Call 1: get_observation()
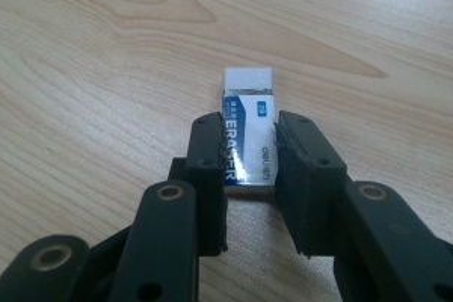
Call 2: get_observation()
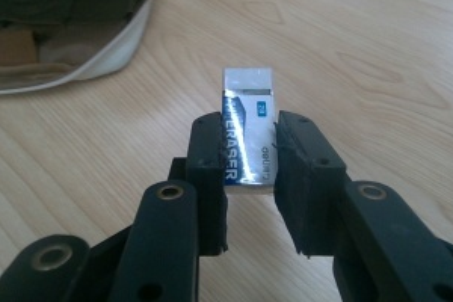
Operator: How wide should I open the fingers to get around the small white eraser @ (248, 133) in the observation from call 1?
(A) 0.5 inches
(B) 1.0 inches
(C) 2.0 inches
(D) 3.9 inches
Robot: (A)
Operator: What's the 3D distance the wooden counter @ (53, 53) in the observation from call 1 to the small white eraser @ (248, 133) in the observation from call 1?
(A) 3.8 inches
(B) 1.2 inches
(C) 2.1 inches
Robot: (A)
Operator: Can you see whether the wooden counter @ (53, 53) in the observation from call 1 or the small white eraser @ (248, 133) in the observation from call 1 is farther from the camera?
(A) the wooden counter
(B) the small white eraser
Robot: (A)
